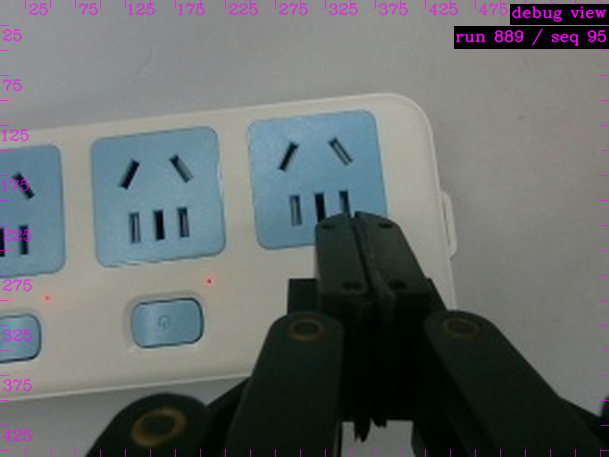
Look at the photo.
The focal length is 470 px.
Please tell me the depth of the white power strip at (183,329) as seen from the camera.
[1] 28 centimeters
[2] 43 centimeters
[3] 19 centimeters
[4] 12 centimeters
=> [4]
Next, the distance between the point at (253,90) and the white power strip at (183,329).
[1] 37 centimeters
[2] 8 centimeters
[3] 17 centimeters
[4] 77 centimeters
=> [2]
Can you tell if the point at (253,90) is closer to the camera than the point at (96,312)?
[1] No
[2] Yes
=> [1]
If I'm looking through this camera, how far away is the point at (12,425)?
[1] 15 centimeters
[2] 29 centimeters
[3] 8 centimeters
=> [1]
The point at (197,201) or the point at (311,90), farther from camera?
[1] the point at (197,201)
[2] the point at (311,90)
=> [2]
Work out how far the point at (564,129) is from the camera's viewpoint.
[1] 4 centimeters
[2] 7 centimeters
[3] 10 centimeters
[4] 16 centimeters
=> [4]
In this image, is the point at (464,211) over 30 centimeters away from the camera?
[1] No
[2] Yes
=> [1]
